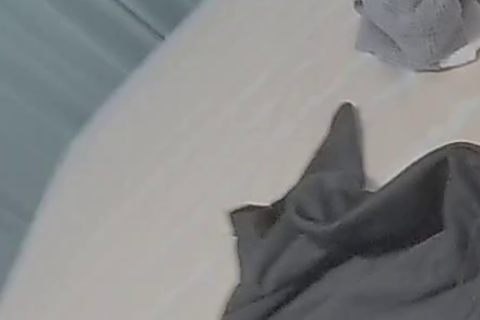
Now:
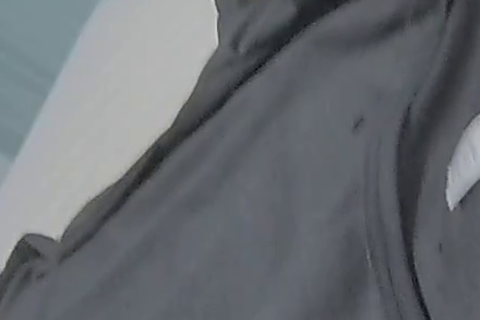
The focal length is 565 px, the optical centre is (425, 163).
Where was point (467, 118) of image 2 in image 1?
out of view
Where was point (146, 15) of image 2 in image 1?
[133, 185]
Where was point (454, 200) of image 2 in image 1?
out of view
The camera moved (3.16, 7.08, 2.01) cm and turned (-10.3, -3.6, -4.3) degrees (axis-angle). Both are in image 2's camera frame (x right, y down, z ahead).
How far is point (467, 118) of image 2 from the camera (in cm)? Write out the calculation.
In image 1: out of view, so can't triangulate
Depth by eye ≈ 18.3 cm
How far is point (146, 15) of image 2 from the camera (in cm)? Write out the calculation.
In image 1: (133, 185)
Lens distortion: too large to triangulate
Depth by eye ≈ 69.2 cm
